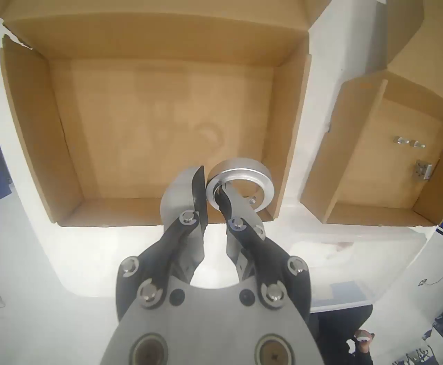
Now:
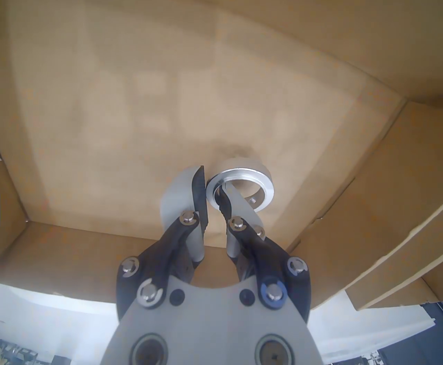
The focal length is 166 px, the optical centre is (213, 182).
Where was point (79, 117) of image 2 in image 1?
[112, 124]
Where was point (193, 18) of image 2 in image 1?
[155, 68]
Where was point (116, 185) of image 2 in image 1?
[134, 162]
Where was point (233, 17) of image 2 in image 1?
[171, 63]
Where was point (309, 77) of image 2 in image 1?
[216, 77]
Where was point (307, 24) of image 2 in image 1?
[202, 55]
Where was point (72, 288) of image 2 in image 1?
[114, 222]
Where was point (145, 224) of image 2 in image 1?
[154, 187]
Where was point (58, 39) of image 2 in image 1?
[99, 89]
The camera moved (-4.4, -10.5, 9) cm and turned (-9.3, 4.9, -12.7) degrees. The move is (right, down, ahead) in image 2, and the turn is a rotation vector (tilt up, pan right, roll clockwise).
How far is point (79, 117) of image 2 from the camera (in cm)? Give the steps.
In image 1: (112, 124)
Lens distortion: too large to triangulate
Depth by eye ≈ 11.4 cm
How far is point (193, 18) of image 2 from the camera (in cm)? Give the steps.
In image 1: (155, 68)
Lens distortion: too large to triangulate
Depth by eye ≈ 8.9 cm
